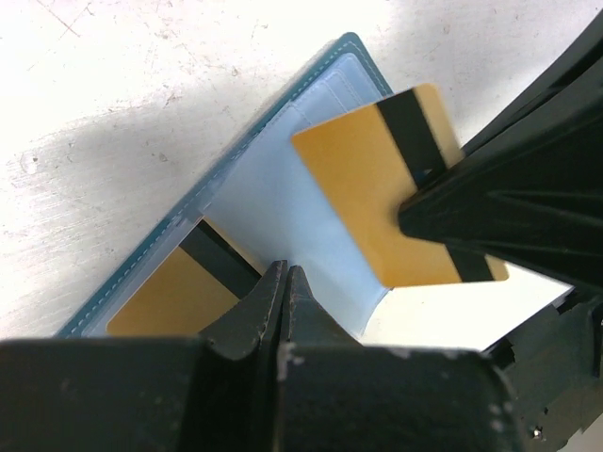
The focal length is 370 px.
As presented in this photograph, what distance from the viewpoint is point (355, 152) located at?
127 mm

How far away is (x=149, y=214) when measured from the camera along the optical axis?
12.9 centimetres

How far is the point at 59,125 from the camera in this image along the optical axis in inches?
4.40

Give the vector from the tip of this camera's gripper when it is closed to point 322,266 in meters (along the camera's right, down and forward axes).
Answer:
(0.015, -0.001, 0.015)

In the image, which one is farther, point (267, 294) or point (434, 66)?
point (434, 66)

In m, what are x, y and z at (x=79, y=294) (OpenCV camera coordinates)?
(-0.075, 0.022, 0.124)

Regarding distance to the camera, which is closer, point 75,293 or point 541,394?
point 75,293

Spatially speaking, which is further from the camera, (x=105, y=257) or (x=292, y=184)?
(x=292, y=184)

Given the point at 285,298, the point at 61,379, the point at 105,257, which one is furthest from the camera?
the point at 105,257

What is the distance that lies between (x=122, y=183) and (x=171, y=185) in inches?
0.61

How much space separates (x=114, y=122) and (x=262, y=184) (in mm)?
55

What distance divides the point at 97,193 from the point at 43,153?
0.018 m

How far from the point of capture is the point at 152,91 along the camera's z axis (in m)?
0.121

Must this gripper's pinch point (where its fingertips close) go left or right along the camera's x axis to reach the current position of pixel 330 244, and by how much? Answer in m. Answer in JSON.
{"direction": "right", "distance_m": 0.018}

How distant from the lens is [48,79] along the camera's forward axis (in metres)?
0.108

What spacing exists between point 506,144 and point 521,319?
20.2 centimetres

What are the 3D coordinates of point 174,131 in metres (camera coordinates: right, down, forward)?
(-0.043, -0.034, 0.127)

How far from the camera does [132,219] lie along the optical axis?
127mm

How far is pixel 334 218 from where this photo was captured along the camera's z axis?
0.162 m

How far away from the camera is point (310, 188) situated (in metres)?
0.154

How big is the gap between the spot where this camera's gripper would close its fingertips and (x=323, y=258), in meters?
0.022

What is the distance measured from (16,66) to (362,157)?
0.350 feet

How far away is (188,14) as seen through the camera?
121 mm

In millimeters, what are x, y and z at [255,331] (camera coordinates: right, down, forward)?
(-10, 22, 81)

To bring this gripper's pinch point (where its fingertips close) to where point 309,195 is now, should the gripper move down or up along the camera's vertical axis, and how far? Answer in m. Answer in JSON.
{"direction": "up", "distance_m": 0.032}

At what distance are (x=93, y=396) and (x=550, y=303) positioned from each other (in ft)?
1.033

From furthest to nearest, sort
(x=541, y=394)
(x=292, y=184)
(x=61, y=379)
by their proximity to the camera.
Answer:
(x=541, y=394) > (x=292, y=184) > (x=61, y=379)
